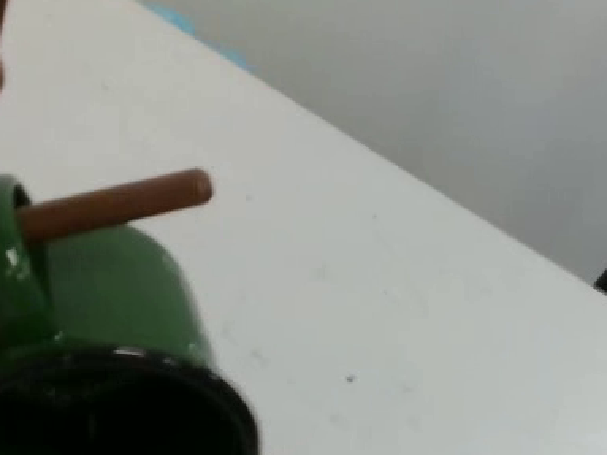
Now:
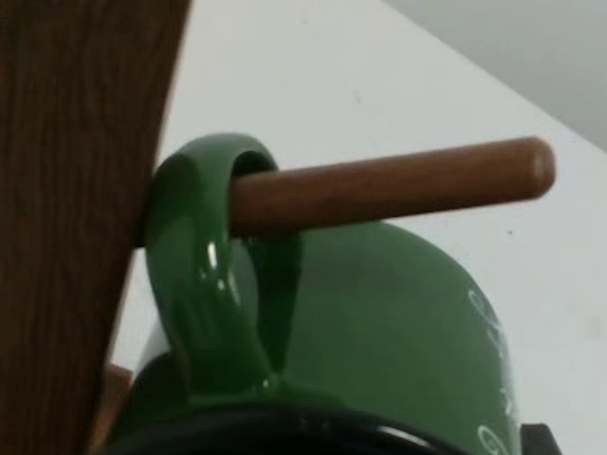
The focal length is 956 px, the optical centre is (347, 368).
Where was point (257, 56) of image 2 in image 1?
[15, 50]
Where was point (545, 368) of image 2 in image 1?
[281, 307]
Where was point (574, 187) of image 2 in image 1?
[302, 153]
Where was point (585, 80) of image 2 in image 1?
[325, 36]
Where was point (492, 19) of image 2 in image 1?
out of view
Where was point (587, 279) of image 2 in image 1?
[314, 231]
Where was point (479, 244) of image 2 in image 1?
[224, 209]
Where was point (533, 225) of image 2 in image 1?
[269, 189]
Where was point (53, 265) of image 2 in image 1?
out of view
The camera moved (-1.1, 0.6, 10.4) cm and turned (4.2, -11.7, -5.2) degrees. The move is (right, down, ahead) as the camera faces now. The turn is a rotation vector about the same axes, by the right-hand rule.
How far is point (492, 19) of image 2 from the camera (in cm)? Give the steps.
Match in image 1: out of view, so can't triangulate
Depth by eye ≈ 92.3 cm
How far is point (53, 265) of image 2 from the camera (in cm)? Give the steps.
Match in image 1: out of view, so can't triangulate
Depth by eye ≈ 14.8 cm
